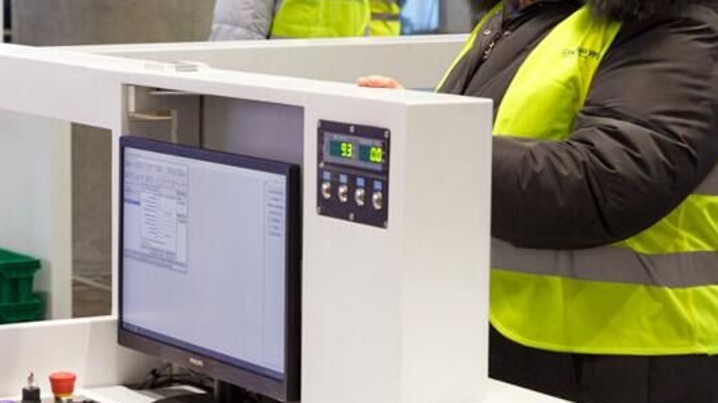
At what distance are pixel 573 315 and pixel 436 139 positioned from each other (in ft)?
1.84

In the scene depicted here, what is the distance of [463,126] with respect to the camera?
2.23 m

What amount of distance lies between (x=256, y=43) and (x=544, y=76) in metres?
1.51

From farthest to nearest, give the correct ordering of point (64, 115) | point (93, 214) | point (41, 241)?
point (93, 214) > point (41, 241) > point (64, 115)

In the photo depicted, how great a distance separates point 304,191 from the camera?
8.00ft

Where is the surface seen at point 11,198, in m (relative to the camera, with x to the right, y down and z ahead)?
(-0.93, -0.01, 5.42)

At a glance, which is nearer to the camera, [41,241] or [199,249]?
[199,249]

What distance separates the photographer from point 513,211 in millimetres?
2552

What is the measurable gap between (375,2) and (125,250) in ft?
19.1

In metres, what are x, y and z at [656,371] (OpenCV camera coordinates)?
(0.39, 0.22, 2.70)

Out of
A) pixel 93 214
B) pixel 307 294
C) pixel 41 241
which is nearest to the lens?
pixel 307 294

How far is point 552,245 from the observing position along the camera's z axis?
264 centimetres

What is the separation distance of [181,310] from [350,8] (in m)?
2.94

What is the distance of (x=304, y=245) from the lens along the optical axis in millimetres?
2454

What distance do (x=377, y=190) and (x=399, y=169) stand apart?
0.06 metres

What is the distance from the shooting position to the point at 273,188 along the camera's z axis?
2496mm

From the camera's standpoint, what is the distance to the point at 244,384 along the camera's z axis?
263 cm

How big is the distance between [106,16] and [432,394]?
478 centimetres

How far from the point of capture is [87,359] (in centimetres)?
300

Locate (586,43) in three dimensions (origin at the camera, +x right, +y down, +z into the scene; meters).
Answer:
(0.30, -0.21, 2.69)

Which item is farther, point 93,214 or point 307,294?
point 93,214

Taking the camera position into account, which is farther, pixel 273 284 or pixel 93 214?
pixel 93 214

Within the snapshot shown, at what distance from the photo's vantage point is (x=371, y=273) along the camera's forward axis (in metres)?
2.30
